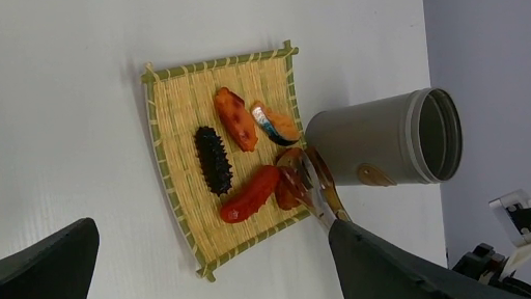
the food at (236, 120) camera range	0.44 metres
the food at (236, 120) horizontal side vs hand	right
